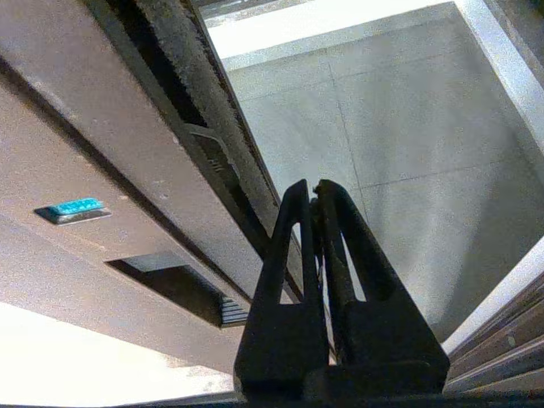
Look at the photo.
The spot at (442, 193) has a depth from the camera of 1.26 meters.
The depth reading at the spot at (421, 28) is 1.62 meters.
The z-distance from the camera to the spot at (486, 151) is 1.28 meters.
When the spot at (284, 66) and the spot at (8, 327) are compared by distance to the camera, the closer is the spot at (8, 327).
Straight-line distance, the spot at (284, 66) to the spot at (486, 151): 0.96 meters.
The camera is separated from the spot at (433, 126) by 1.39 meters.
